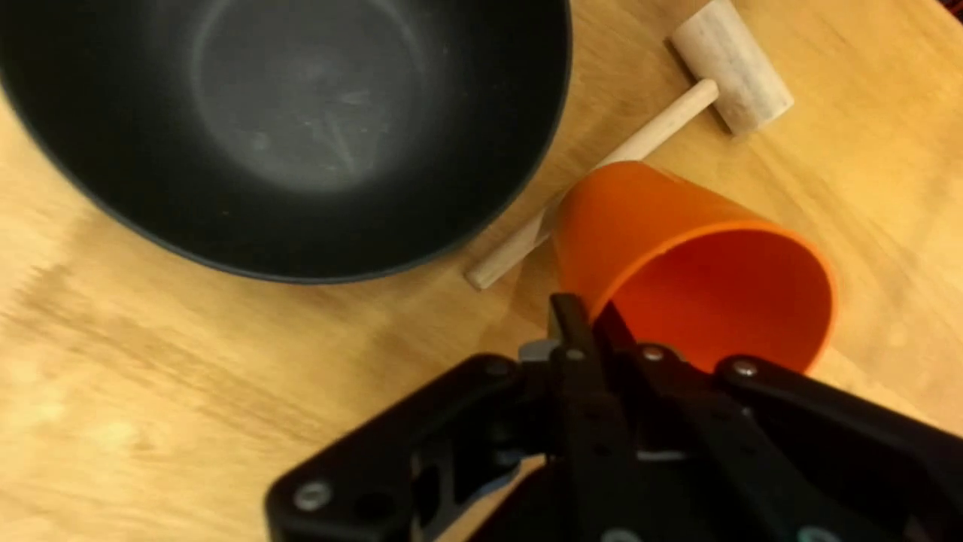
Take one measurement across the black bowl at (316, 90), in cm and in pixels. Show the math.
Real size ~ 15.7 cm
Edge pixels: (36, 142), (551, 142)
Size in pixels = 551 - 36 = 515 px
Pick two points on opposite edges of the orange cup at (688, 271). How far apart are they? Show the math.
Real size ~ 10.5 cm
Edge pixels: (558, 211), (829, 337)
Size in pixels = sqrt((829 - 558)**2 + (337 - 211)**2) = 299 px
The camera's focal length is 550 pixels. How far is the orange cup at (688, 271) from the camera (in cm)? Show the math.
Distance from the camera = focal length * real size / size in pixels = 550 * 10.5 / 299 = 19.3 cm
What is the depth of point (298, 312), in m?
0.228
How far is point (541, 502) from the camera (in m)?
0.086
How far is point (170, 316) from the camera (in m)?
0.216
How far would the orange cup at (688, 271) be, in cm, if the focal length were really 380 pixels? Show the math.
Distance from the camera = focal length * real size / size in pixels = 380 * 10.5 / 299 = 13.3 cm
